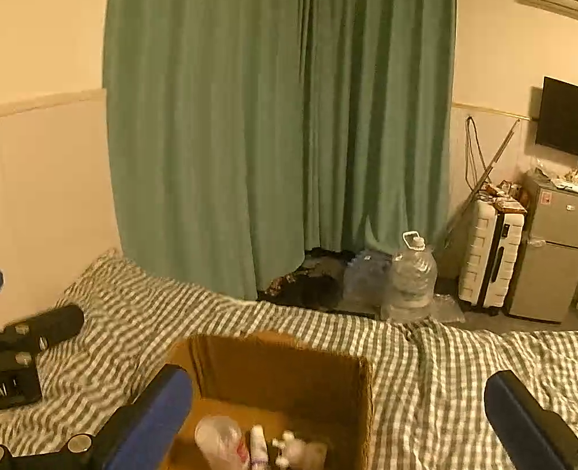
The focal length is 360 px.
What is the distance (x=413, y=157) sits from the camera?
207.1cm

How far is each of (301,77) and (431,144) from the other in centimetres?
92.7

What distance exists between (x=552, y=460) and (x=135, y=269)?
3.297ft

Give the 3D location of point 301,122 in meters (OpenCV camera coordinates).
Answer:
(0.067, -0.738, 2.264)

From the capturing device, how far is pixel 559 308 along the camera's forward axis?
1.636 metres

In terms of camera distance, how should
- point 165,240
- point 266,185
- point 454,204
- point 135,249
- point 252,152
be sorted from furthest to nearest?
point 454,204 → point 266,185 → point 252,152 → point 165,240 → point 135,249

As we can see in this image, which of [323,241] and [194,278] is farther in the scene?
[323,241]

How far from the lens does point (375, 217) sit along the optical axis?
2.238 meters

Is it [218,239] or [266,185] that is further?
[266,185]

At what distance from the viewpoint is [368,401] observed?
37.1cm

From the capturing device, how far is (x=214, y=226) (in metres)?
1.539

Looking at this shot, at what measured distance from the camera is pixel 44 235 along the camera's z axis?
714 millimetres

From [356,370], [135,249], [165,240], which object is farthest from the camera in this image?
[165,240]

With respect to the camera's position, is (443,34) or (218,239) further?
(443,34)

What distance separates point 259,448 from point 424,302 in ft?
4.949

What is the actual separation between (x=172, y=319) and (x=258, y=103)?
1.242m

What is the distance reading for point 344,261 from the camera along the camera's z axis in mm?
2418

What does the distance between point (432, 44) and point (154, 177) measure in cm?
176.8

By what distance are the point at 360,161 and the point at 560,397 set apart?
195.3cm

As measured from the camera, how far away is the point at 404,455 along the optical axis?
0.406 m

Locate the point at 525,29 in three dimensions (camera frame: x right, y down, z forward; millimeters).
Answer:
(1366, -1319, 1551)

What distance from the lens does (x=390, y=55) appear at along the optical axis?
1.913 meters

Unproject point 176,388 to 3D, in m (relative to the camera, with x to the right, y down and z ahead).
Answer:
(-0.036, 0.045, 0.098)
